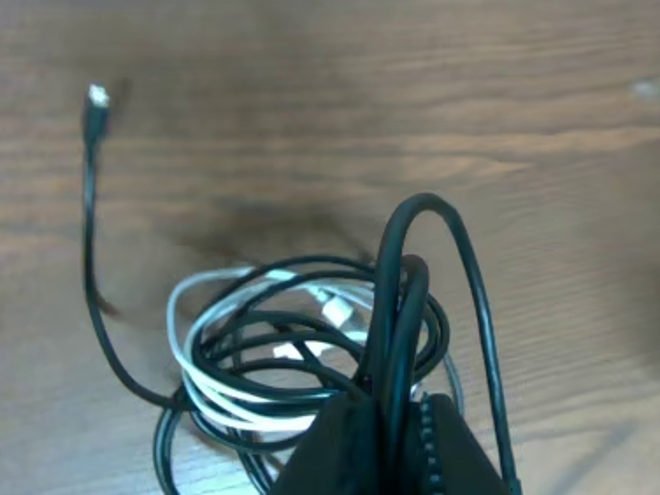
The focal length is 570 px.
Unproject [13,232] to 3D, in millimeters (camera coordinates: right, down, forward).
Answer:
(-165, -8, 317)

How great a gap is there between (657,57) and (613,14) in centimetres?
4.7

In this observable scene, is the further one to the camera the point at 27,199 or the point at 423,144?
the point at 423,144

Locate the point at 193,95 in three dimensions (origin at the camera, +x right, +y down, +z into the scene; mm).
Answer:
(-79, -90, 342)

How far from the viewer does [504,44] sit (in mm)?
382

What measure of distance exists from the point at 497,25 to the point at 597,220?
0.501ft

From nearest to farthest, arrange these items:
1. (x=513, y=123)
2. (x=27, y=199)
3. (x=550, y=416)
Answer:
(x=27, y=199)
(x=550, y=416)
(x=513, y=123)

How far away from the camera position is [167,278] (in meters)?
0.327

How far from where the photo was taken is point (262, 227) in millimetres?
339

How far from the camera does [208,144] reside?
34.0 cm

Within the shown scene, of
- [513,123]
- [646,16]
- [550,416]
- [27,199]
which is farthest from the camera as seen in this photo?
[646,16]

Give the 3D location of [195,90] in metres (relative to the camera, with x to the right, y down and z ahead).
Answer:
(-0.078, -0.093, 0.343)

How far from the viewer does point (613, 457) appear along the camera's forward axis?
354 mm

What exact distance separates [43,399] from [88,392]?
0.021 metres

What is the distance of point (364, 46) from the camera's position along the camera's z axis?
364 millimetres

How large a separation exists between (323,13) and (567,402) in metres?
0.295

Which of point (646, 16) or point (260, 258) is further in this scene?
point (646, 16)

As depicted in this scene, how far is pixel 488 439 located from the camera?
344 mm

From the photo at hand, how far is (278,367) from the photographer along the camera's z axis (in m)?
0.323

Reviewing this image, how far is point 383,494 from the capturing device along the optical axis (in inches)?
3.32

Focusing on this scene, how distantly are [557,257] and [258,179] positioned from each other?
0.655 ft

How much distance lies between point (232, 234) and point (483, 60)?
20.5 cm

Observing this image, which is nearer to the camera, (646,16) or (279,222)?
(279,222)
